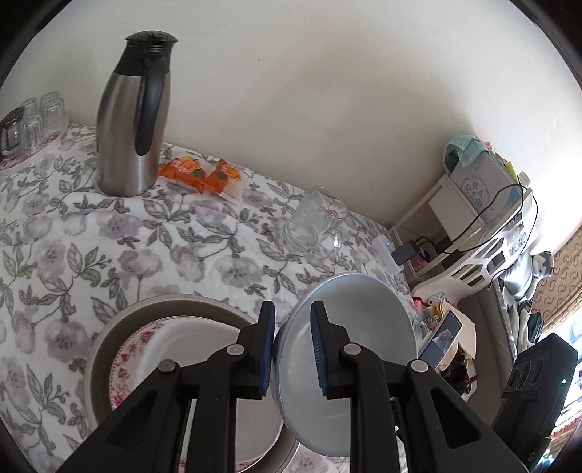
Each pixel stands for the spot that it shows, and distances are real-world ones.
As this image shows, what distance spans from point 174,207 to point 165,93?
7.51 inches

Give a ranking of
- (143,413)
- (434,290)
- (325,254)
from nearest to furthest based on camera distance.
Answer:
(143,413) < (325,254) < (434,290)

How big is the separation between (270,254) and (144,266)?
0.687 feet

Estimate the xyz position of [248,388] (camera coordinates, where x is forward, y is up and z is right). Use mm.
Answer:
(66, -48, -15)

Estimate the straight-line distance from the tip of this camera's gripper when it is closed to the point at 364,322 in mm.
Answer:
63

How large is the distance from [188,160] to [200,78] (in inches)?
7.92

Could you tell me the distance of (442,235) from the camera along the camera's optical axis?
81.4 centimetres

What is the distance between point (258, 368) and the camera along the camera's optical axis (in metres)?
0.074

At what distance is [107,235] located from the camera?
252 mm

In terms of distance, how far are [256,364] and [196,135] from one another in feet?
1.775

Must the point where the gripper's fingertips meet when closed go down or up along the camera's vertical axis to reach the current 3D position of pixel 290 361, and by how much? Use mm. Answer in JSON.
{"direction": "down", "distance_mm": 30}

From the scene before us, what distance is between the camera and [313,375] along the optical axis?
0.130 m

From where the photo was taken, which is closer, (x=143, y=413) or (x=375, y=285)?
(x=143, y=413)

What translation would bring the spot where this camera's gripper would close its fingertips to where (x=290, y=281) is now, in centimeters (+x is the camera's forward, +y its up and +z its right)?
(25.0, -1.8, 0.0)

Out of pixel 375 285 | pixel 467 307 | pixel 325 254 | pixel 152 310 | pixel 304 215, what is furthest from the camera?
pixel 467 307

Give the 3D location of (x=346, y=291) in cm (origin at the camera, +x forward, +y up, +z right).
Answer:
(14.0, -2.6, 3.6)

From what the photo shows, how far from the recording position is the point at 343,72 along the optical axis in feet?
1.207

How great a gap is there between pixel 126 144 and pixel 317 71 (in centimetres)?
40.1

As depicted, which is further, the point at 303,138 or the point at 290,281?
the point at 303,138

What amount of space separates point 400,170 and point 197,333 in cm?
66.1

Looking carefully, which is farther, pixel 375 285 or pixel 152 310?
pixel 152 310

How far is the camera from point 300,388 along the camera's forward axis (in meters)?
0.122

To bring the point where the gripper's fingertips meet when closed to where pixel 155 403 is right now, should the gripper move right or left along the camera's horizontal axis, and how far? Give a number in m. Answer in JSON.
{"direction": "left", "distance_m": 0.043}

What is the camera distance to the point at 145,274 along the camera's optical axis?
26.0cm

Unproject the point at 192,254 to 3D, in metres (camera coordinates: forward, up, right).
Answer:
(0.318, -0.006, -0.149)

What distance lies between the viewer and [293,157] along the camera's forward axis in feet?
1.774

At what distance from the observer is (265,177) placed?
0.528m
